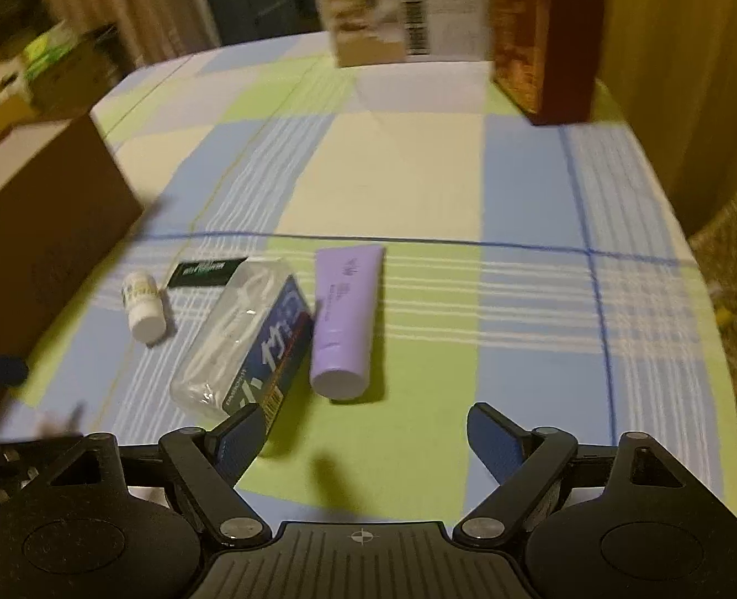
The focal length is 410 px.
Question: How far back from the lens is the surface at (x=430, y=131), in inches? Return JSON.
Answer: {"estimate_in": 13.6}

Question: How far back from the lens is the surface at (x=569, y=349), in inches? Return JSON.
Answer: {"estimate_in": 8.3}

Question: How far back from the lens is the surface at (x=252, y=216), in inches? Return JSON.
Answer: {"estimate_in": 12.2}

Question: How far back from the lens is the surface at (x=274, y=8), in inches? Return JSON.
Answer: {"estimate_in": 89.6}

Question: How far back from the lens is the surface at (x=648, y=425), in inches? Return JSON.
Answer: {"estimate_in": 6.9}

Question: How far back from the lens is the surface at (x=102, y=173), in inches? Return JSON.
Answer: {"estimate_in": 11.1}

